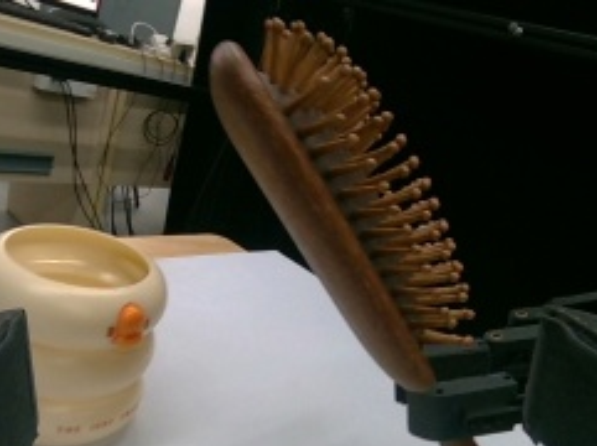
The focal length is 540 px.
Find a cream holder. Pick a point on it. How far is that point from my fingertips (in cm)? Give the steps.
Where the fingertips would meet: at (270, 333), depth ≈ 11.4 cm
Cream holder: at (92, 338), depth ≈ 26.1 cm
Ahead = object depth − fingertip depth = 26.1 − 11.4 = 14.7 cm
Right of the fingertips ≈ -7.3 cm
Down from the fingertips ≈ 1.2 cm
Distance = √(ahead² + right² + down²) = √(14.7² + (-7.3)² + 1.2²) = 16.5 cm
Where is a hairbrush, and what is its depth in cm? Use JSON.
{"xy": [305, 120], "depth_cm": 15.0}
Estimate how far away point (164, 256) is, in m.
0.611
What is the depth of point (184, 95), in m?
1.375
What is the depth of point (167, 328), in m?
0.447
